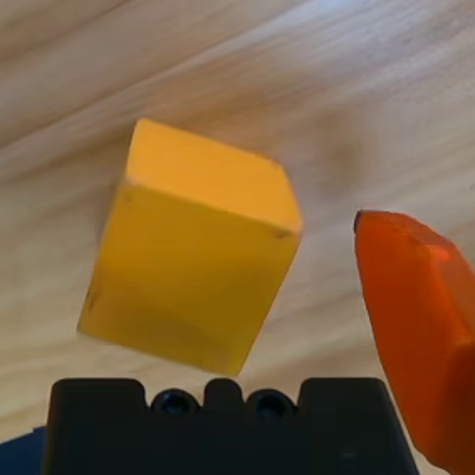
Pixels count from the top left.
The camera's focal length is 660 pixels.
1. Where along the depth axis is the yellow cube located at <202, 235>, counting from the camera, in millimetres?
133 mm.
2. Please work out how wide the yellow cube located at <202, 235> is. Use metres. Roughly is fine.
0.04 m.
